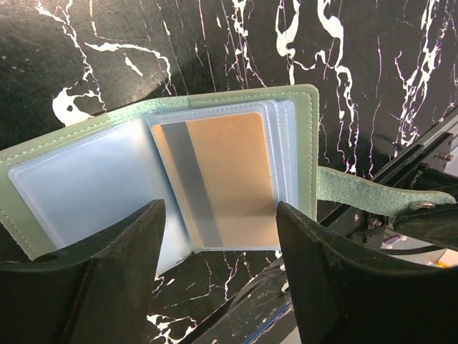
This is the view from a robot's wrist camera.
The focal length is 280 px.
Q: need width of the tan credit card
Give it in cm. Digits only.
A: 5.5
